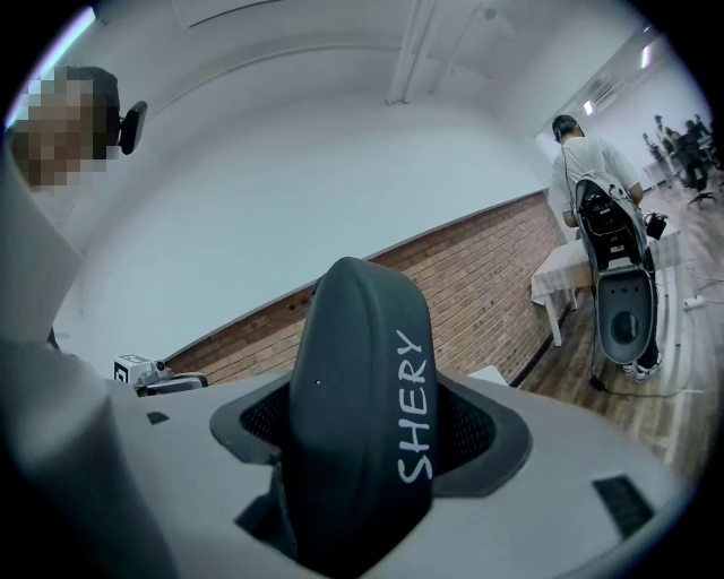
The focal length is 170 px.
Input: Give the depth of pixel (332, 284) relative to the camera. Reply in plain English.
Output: By my estimate, pixel (332, 284) is 0.097 meters from the camera.
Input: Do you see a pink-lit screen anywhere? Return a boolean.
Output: false
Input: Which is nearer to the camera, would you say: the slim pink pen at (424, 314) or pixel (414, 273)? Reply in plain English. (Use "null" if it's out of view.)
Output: null
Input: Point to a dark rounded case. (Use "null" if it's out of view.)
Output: (360, 418)
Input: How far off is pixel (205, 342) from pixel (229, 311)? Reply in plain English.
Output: The estimated distance from pixel (205, 342) to pixel (229, 311) is 0.369 meters.
